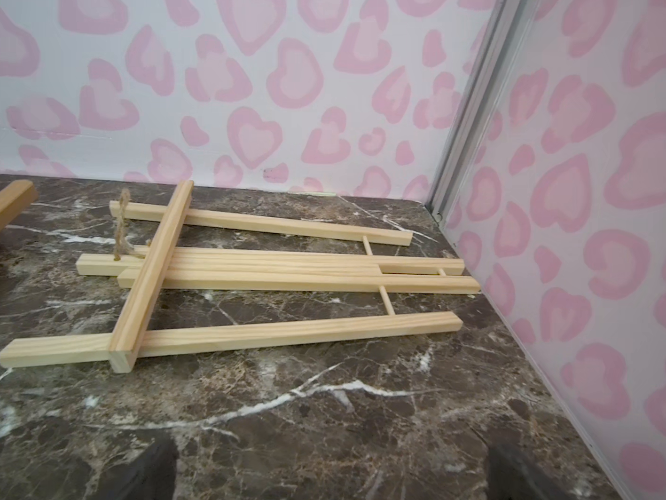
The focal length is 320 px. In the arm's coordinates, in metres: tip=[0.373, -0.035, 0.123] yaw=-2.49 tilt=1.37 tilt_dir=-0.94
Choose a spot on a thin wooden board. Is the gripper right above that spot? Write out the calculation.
Thin wooden board: at (145, 287)
Spot straight below the gripper: below the image
Error right in the image ≈ -0.131 m
Error up in the image ≈ 0.134 m
Image right, in the arm's axes = (cos(yaw), sin(yaw)) = (cos(-2.49), sin(-2.49)) = (-0.795, -0.606)
Image up, in the arm's axes = (-sin(yaw), cos(yaw)) = (0.606, -0.795)
Move = error right × image right + error up × image up = -0.131 × (-0.795, -0.606) + 0.134 × (0.606, -0.795) = (0.185, -0.027) m
Goal = tip + move = (0.373, -0.035) + (0.185, -0.027) = (0.558, -0.062) m
Distance to move = √(0.185² + (-0.027)²) = 0.187 m
Lined up (within 0.02 m)? 0.187 ≥ 0.02, so no
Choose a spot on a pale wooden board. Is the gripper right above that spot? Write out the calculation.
Pale wooden board: at (38, 351)
Spot straight below the gripper: below the image
Error right in the image ≈ -0.185 m
Error up in the image ≈ 0.089 m
Image right, in the arm's axes = (cos(yaw), sin(yaw)) = (cos(-2.49), sin(-2.49)) = (-0.795, -0.606)
Image up, in the arm's axes = (-sin(yaw), cos(yaw)) = (0.606, -0.795)
Move = error right × image right + error up × image up = -0.185 × (-0.795, -0.606) + 0.089 × (0.606, -0.795) = (0.201, 0.041) m
Goal = tip + move = (0.373, -0.035) + (0.201, 0.041) = (0.574, 0.006) m
Distance to move = √(0.201² + 0.041²) = 0.205 m
Lined up (within 0.02 m)? 0.205 ≥ 0.02, so no
